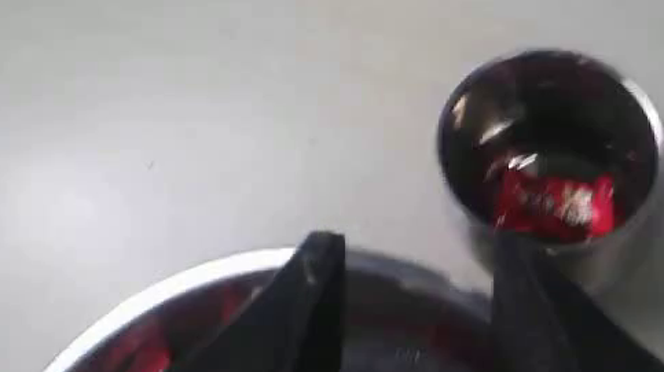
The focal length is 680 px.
(1) Robot, is the red candy at (554, 205) under 240 millimeters from your finger tips? Answer yes or no.
Solution: yes
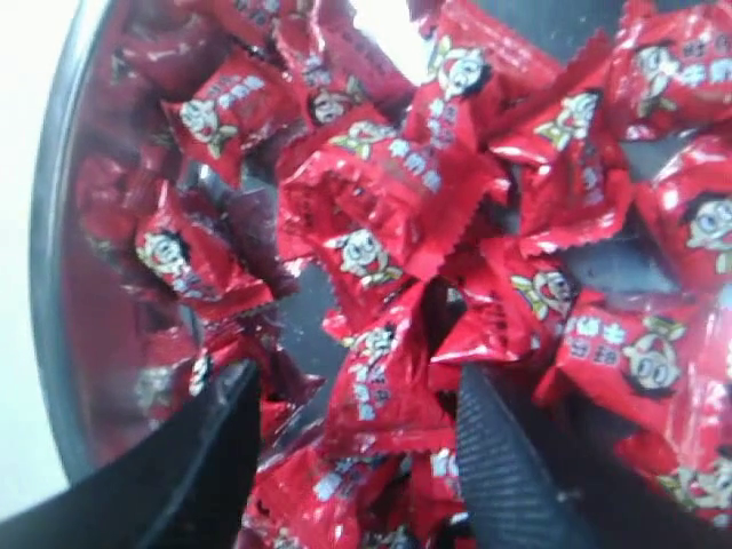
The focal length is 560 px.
(2) Robot, is the red candies at (366, 246) under 77 millimeters from your finger tips? Answer yes or no.
Solution: yes
